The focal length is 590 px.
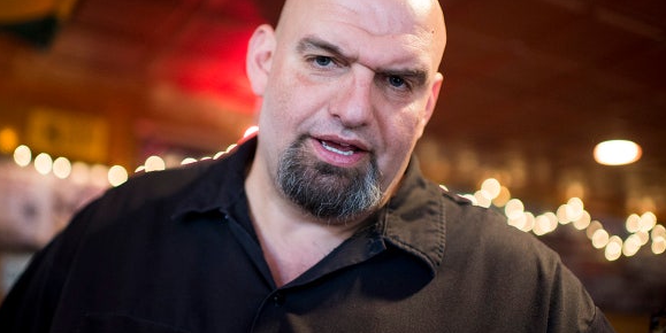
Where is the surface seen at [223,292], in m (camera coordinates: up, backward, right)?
(-0.27, -1.26, -0.23)

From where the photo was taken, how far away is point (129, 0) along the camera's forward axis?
3.89 m

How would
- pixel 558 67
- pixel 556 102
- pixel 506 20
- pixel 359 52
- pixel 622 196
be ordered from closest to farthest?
pixel 359 52
pixel 506 20
pixel 558 67
pixel 556 102
pixel 622 196

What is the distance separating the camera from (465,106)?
5.48m

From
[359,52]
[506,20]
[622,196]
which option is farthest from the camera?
[622,196]

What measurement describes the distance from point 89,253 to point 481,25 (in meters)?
2.92

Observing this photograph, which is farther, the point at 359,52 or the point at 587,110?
the point at 587,110

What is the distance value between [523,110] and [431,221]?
4531 mm

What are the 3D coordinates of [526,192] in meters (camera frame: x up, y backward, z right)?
(-0.41, -9.42, 3.07)

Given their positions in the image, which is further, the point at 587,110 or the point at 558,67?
the point at 587,110

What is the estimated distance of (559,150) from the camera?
7112 mm

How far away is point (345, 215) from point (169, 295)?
0.42m

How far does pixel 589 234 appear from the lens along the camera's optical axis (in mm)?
9335

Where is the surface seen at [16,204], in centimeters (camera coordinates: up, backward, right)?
(-30, -470, -249)

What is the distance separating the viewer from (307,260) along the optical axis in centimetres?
138

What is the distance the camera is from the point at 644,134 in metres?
5.81

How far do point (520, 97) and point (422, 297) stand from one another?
4.32 metres

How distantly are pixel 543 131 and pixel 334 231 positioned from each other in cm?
542

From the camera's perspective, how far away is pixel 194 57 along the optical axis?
16.1 ft

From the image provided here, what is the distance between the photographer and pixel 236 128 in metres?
6.16

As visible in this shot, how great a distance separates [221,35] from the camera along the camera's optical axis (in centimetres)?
437

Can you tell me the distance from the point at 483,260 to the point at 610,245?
27.2 feet

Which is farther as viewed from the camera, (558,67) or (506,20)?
(558,67)
